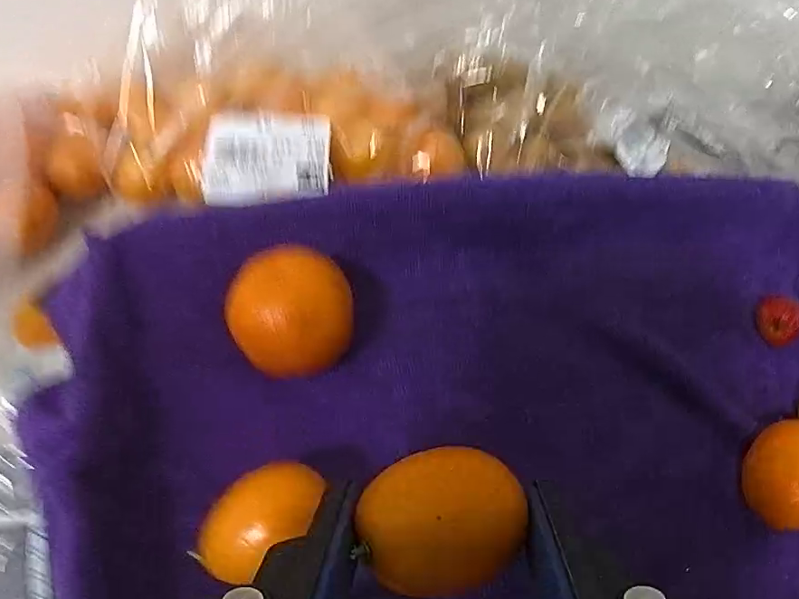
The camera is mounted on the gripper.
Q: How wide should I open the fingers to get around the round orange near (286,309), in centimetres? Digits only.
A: 4.1
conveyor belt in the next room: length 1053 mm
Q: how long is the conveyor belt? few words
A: 1053 mm
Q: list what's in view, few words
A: orange fruits, small red fruit, purple cloth, clear plastic bags, white label, gripper fingers
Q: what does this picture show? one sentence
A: A gripper holds an oval orange fruit over a purple cloth with other fruit on it, and clear plastic bags of produce lie behind.
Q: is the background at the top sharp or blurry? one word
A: blurry
